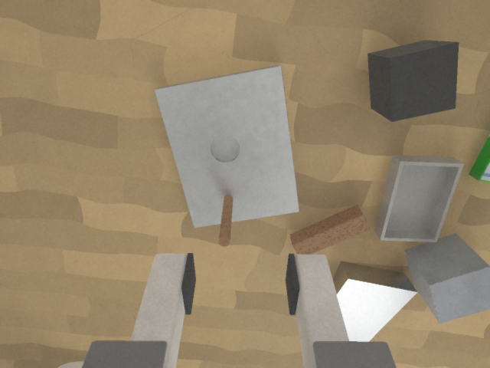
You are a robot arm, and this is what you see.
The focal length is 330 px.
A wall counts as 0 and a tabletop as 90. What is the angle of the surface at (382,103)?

0°.

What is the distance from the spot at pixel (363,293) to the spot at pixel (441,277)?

66mm.

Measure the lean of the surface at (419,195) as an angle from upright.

90°.

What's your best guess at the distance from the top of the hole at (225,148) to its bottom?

3mm.

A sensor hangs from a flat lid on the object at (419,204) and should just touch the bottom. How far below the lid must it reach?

12mm.

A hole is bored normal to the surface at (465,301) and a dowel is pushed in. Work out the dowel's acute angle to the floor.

90°.

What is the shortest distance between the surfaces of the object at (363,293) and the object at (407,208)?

38mm.

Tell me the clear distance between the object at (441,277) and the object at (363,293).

5mm.

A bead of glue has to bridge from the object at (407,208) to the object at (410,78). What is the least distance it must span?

41mm.

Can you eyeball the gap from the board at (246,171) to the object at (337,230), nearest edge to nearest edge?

22mm.

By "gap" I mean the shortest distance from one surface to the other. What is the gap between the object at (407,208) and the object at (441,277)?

10mm.

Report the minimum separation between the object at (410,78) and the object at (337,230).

82mm.

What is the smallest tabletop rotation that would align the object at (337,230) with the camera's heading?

61°.

